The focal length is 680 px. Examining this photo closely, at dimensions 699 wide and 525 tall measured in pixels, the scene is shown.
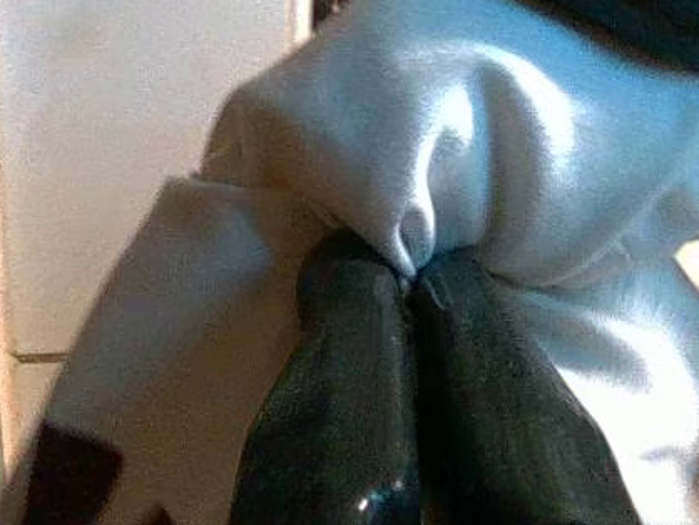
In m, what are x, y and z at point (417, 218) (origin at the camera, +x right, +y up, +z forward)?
(0.008, 0.005, 0.084)

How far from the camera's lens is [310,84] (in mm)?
88

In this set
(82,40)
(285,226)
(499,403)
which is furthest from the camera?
(82,40)

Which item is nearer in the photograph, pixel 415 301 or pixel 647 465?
pixel 415 301

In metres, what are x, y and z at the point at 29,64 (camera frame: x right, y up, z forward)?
(-0.141, 0.087, 0.292)

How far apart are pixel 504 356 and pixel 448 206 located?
0.080 feet

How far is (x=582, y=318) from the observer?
4.07 inches

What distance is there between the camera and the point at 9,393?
0.34m

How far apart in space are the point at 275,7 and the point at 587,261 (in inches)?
10.21

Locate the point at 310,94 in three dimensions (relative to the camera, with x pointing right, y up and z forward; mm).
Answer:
(-5, 22, 88)

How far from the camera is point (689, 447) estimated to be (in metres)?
0.12

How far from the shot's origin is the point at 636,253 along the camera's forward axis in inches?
3.95

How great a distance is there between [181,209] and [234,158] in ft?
0.04

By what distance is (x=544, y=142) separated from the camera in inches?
3.41

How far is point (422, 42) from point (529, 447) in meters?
0.05

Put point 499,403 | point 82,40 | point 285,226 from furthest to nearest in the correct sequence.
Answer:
point 82,40 > point 285,226 > point 499,403

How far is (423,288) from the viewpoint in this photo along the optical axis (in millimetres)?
83

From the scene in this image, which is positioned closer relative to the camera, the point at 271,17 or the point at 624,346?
the point at 624,346

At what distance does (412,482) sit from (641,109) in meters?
0.06

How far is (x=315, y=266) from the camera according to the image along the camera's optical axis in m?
0.09

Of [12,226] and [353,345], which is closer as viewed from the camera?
[353,345]

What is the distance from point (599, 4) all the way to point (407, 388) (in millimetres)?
53

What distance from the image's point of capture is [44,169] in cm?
31.1
